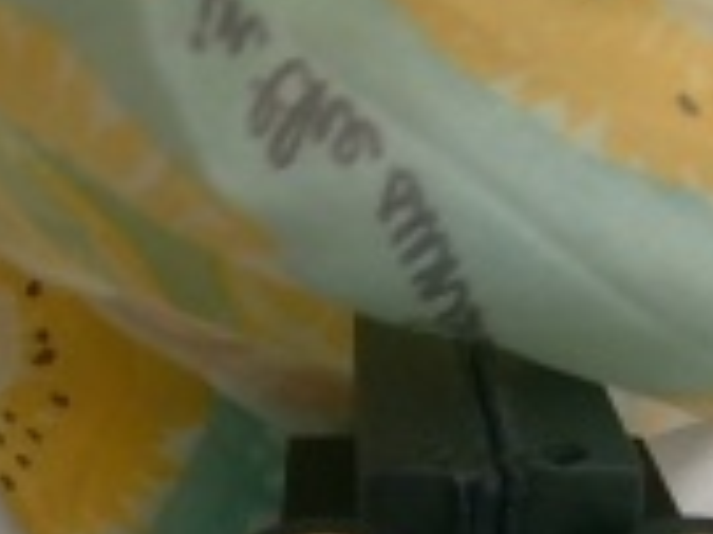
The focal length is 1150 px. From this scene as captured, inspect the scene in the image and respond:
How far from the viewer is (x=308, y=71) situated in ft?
0.267

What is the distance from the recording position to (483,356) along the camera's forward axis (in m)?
0.089

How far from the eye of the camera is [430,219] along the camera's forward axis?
82 millimetres

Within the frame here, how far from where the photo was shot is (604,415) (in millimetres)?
81

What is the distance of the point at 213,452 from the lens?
0.093m

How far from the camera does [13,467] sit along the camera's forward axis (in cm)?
9.1

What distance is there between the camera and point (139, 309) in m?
0.092

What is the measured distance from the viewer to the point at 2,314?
0.313ft

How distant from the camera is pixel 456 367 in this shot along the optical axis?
0.088m
